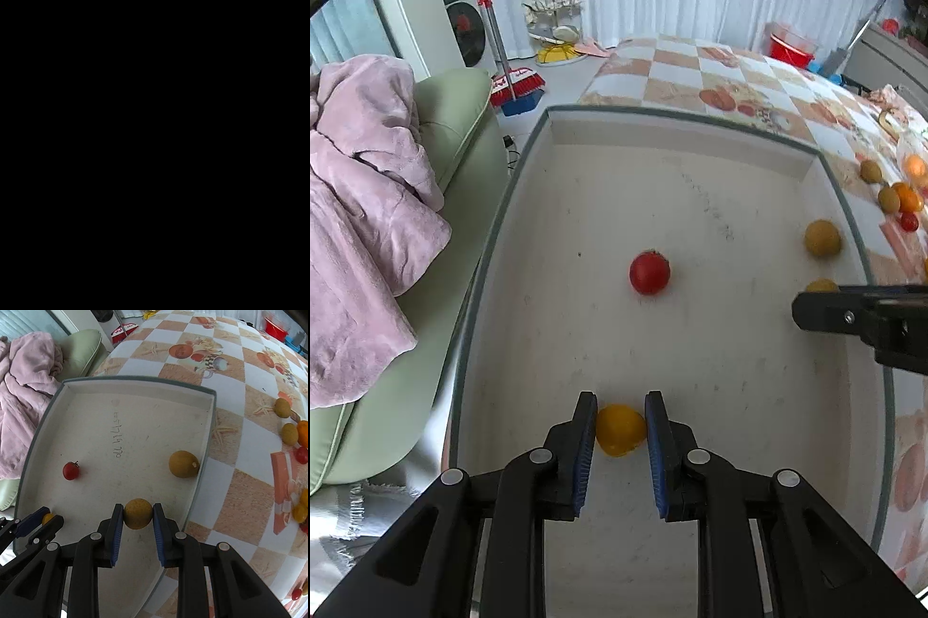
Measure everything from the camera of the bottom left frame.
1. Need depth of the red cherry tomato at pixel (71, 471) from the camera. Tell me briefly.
Its depth is about 0.143 m.
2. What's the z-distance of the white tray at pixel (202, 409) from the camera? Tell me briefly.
Approximately 0.154 m.
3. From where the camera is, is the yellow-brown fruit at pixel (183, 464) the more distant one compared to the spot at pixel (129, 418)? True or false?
False
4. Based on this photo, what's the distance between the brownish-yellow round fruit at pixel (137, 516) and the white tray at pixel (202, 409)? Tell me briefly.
They're about 0.132 m apart.
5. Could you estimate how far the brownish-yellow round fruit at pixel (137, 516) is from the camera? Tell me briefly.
Looks like 0.104 m.
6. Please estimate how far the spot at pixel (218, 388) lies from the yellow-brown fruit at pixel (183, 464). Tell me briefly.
Roughly 0.124 m.
